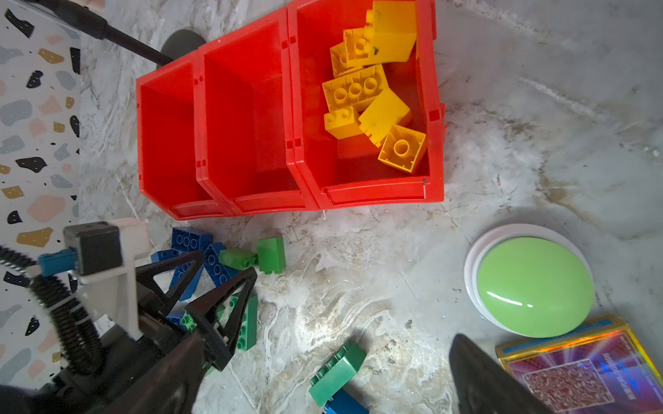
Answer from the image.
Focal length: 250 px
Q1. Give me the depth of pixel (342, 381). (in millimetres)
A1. 257

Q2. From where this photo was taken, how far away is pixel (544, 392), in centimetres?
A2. 20.0

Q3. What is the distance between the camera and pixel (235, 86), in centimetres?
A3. 31.5

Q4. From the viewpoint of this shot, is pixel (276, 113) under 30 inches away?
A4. yep

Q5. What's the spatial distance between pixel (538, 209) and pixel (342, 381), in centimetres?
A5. 23.7

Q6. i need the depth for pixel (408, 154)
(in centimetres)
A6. 22.3

